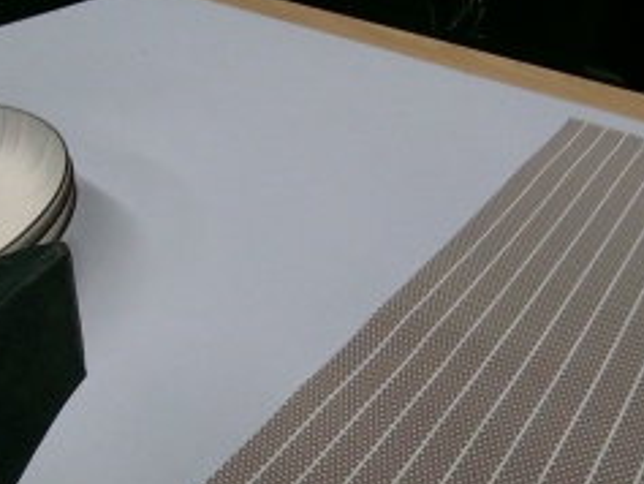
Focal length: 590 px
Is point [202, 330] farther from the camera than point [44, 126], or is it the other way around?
Point [44, 126]
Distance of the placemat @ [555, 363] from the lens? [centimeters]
23.9 centimeters
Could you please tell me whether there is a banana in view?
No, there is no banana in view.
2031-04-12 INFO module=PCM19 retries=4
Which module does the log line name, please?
PCM19
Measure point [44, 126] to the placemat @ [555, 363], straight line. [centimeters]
26.8 centimeters
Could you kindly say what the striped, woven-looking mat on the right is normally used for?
Protecting a table under dishes.
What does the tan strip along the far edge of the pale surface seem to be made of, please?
Wood, it seems.
